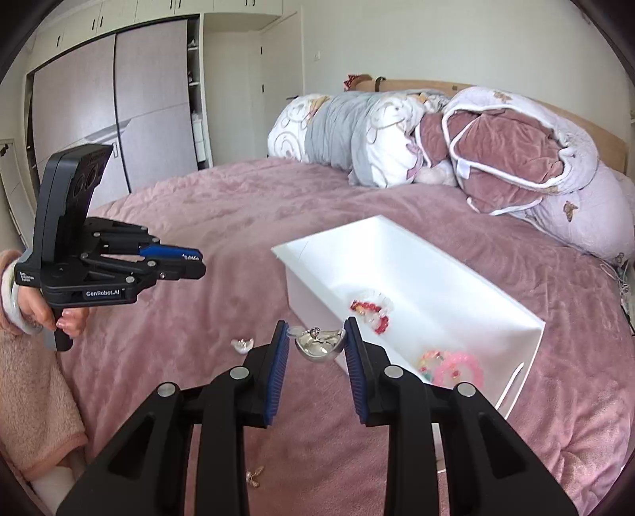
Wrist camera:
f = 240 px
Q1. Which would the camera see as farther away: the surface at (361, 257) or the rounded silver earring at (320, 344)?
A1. the surface at (361, 257)

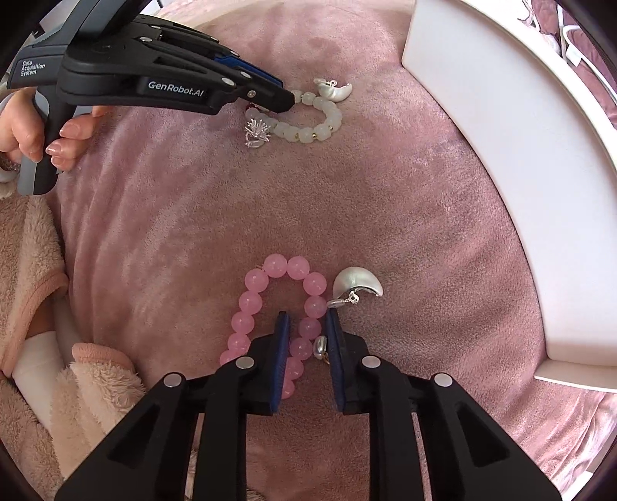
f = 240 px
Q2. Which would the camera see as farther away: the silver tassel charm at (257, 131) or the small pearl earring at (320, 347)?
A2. the silver tassel charm

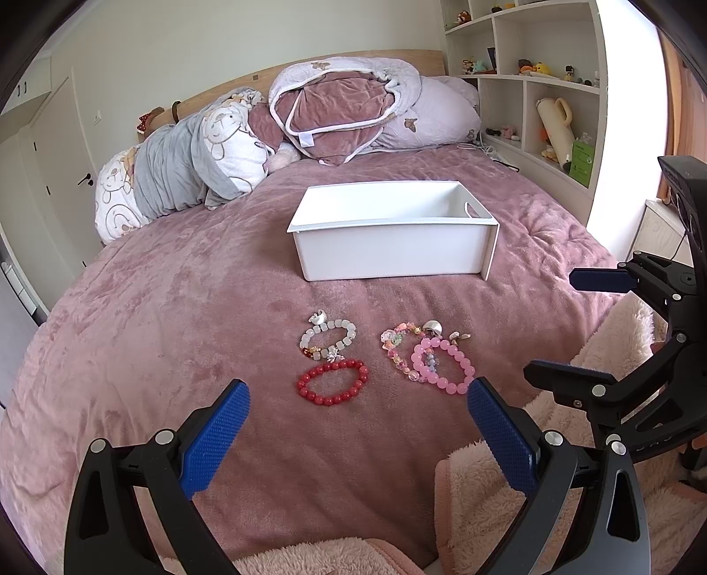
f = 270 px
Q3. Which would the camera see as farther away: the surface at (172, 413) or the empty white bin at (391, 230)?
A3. the empty white bin at (391, 230)

